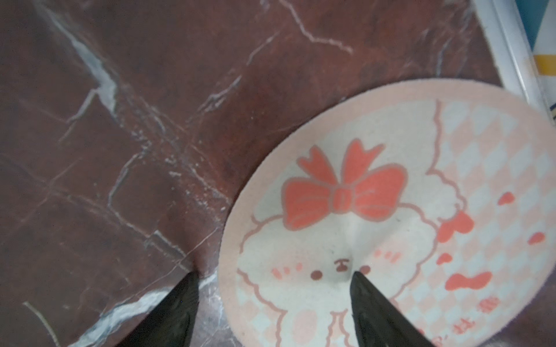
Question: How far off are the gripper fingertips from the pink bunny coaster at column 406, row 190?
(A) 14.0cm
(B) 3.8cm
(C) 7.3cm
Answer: (C) 7.3cm

